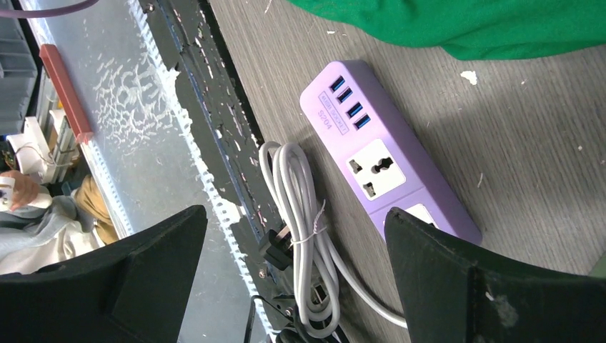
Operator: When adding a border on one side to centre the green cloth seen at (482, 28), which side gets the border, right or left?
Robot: Right.
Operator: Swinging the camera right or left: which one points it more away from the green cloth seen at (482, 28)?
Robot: Left.
